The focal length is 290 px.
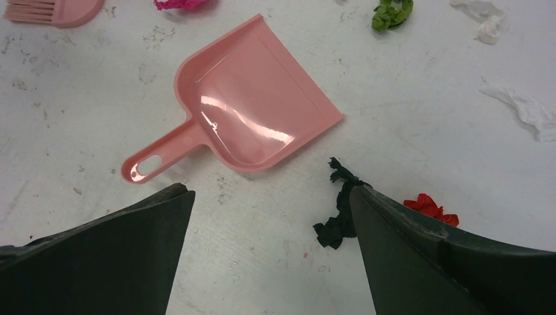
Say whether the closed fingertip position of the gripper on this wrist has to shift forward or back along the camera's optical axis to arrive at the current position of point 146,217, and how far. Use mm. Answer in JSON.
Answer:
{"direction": "back", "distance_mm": 52}

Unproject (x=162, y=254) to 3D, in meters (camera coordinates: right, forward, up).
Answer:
(-0.045, 0.111, -0.038)

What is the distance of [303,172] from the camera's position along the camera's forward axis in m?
0.289

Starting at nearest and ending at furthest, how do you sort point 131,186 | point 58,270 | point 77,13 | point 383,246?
1. point 58,270
2. point 383,246
3. point 131,186
4. point 77,13

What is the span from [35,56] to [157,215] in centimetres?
35.3

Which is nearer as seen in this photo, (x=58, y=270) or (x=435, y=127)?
(x=58, y=270)

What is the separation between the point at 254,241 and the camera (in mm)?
284

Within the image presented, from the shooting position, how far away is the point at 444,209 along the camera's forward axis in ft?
0.899

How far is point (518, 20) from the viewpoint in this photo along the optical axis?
11.47 inches

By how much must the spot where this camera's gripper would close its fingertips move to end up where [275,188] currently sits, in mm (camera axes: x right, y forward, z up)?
(2, 140, -13)

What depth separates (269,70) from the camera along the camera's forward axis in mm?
304

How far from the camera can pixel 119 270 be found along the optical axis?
81 millimetres

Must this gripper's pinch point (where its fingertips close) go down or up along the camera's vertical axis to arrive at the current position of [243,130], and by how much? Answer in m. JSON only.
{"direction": "up", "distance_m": 0.046}

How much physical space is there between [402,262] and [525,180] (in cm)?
27.0

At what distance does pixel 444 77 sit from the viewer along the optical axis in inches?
11.42

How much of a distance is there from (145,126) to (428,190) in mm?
300

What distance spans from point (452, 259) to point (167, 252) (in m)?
0.101

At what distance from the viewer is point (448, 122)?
0.933 feet

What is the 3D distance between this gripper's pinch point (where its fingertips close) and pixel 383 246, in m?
0.063

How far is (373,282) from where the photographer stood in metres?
0.119

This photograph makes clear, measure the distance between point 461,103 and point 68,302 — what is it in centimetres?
33.5

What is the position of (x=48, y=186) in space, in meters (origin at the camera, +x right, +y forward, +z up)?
(-0.248, 0.307, -0.032)

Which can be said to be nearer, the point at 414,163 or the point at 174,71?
the point at 414,163

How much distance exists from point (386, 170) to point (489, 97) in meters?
0.129

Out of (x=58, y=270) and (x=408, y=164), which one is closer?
(x=58, y=270)

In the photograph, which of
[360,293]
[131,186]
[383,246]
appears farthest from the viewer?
[131,186]

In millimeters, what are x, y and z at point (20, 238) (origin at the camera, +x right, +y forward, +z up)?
(-275, 302, -88)
